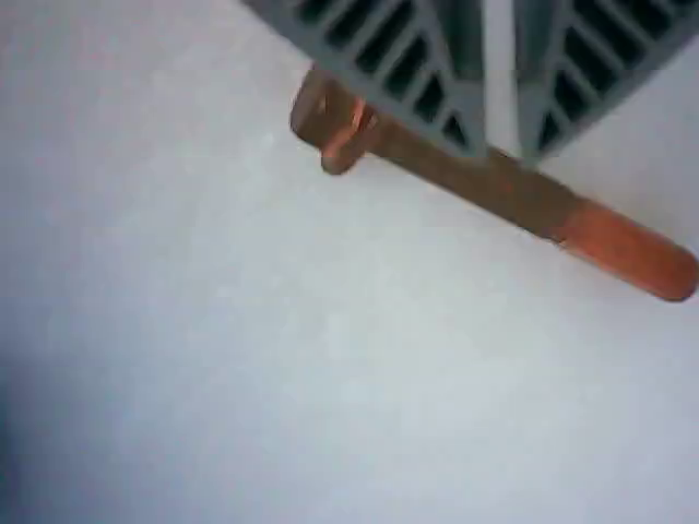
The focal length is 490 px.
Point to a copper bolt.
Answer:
[481,180]

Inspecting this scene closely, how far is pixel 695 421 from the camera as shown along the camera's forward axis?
0.148 meters
